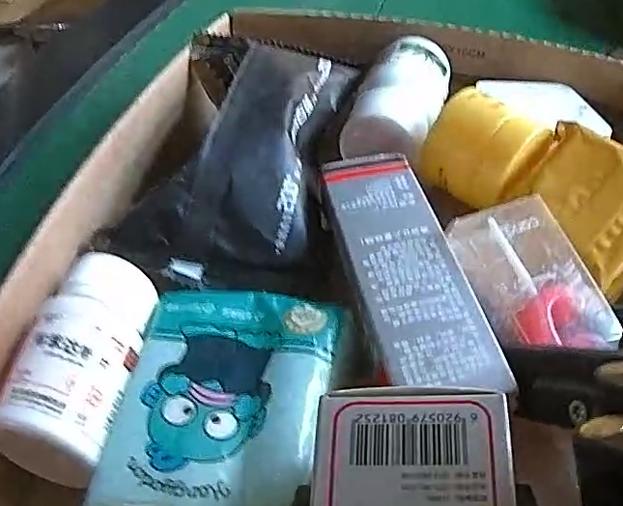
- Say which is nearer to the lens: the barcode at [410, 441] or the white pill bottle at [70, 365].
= barcode
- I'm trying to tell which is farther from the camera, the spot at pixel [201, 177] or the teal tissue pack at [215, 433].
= spot at pixel [201, 177]
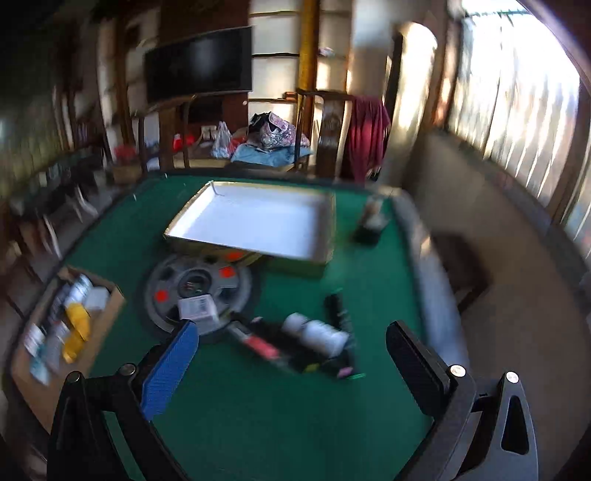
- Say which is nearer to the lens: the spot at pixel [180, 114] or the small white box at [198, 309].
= small white box at [198, 309]
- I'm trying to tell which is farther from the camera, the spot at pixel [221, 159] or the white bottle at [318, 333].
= spot at pixel [221, 159]
